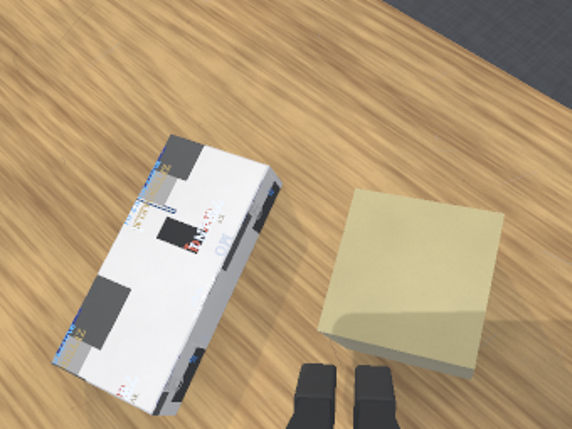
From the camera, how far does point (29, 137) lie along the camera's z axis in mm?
319

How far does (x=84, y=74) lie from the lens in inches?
12.74

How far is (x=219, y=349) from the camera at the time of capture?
24.5cm

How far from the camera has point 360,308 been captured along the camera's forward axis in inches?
7.10

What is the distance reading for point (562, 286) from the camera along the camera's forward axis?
0.211 metres

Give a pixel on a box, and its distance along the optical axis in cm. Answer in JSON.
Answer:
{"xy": [169, 275], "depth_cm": 24.1}

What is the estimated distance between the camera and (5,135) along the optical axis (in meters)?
0.325

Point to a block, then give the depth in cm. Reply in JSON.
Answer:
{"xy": [413, 281], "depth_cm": 17.8}
